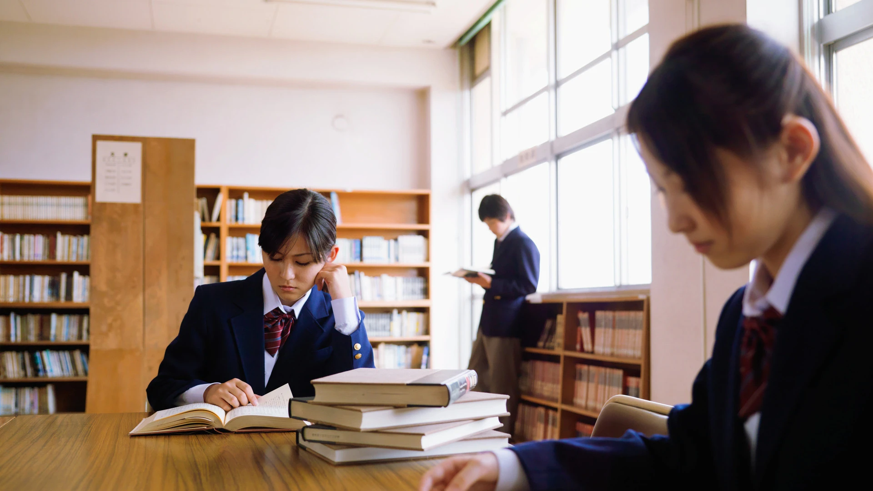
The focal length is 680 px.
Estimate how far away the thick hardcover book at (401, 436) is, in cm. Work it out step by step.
Edge pixels: (302, 435), (501, 425)
Physical size ≈ 28.6 cm
Size in pixels = √((501 − 302)² + (435 − 425)²) = 199 px
Distance from the camera = focal length × physical size / size in pixels = 680 × 28.6 / 199 = 97.7 cm
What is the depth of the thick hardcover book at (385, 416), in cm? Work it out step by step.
Edge pixels: (290, 416), (507, 409)
Physical size ≈ 31.6 cm
Size in pixels = √((507 − 290)² + (416 − 409)²) = 217 px
Distance from the camera = focal length × physical size / size in pixels = 680 × 31.6 / 217 = 99.0 cm
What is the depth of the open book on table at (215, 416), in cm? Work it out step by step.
Edge pixels: (130, 430), (308, 425)
Physical size ≈ 33.3 cm
Size in pixels = √((308 − 130)² + (430 − 425)²) = 178 px
Distance from the camera = focal length × physical size / size in pixels = 680 × 33.3 / 178 = 127.2 cm
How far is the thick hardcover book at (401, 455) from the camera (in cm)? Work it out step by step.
Edge pixels: (296, 444), (508, 444)
Physical size ≈ 31.5 cm
Size in pixels = 508 − 296 = 212 px
Distance from the camera = focal length × physical size / size in pixels = 680 × 31.5 / 212 = 101.0 cm
